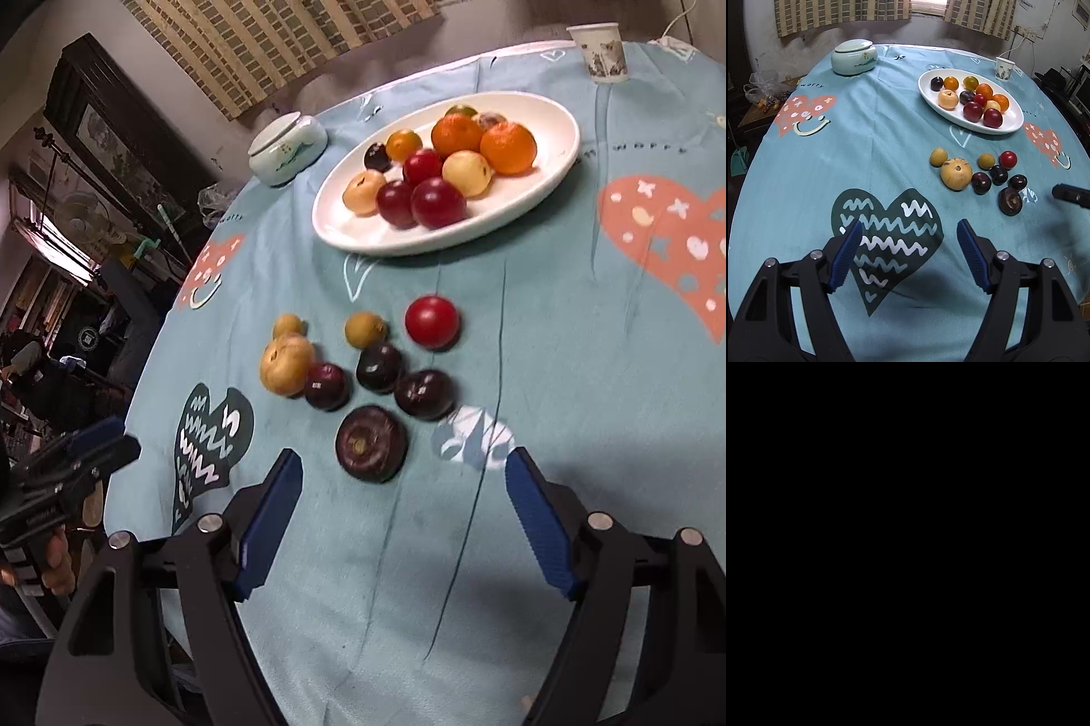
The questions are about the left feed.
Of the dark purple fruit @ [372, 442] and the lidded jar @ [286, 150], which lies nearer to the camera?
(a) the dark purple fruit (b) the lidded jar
(a) the dark purple fruit
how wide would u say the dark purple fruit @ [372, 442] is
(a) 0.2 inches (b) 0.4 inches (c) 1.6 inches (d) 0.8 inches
(c) 1.6 inches
